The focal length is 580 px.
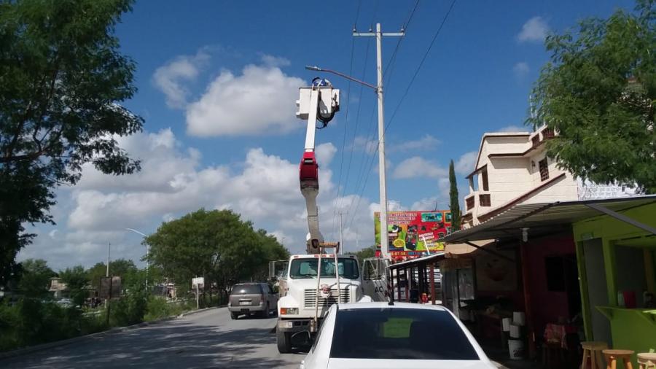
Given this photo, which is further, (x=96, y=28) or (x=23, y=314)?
(x=23, y=314)

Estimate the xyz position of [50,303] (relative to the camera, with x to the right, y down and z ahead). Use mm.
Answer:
(-10000, 4271, 20750)

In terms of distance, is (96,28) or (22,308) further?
(22,308)

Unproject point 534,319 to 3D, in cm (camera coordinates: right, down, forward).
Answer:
(528, 346, 1471)

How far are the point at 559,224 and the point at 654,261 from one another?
202 centimetres

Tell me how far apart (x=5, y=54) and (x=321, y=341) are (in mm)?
12565

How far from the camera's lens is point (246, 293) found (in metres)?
30.6

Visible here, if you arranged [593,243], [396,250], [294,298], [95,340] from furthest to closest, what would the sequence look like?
[396,250]
[95,340]
[294,298]
[593,243]

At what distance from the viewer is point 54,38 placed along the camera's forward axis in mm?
14492

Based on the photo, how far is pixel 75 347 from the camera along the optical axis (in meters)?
18.9

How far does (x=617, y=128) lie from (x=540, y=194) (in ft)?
49.1

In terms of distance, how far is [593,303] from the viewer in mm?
9898

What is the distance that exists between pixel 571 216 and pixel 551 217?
0.37 m

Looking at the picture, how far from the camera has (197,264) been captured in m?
50.1

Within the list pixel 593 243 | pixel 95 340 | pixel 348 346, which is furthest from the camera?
pixel 95 340

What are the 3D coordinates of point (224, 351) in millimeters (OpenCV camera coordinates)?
(-2815, 4533, 15594)

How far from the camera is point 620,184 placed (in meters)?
10.7

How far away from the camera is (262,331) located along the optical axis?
22.5 m

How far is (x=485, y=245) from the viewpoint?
1545 centimetres

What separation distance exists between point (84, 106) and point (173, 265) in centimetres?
3549

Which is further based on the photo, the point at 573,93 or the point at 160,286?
the point at 160,286

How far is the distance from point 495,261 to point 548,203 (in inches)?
374

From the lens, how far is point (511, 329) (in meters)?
12.5
